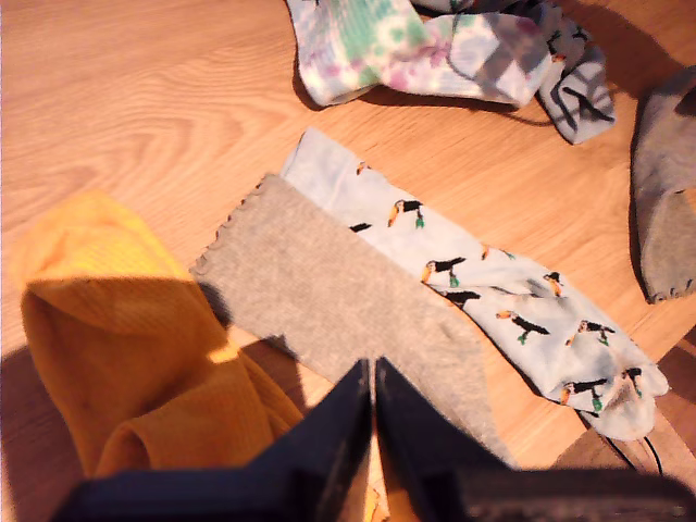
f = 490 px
which is deeper pixel (x=124, y=120) or pixel (x=494, y=232)
The more distant is pixel (x=494, y=232).
Tell me whether pixel (x=386, y=414) is closer to the camera than pixel (x=340, y=159).
yes
Give the depth of pixel (x=408, y=449) relative to the camera.
Roughly 85 mm.
Tell me how far into the scene pixel (x=323, y=133) sits, measured from the camera.
Pixel (x=323, y=133) sits about 314 mm away.
From this vantage point, how far off is pixel (x=271, y=94)?
That's 324 mm.
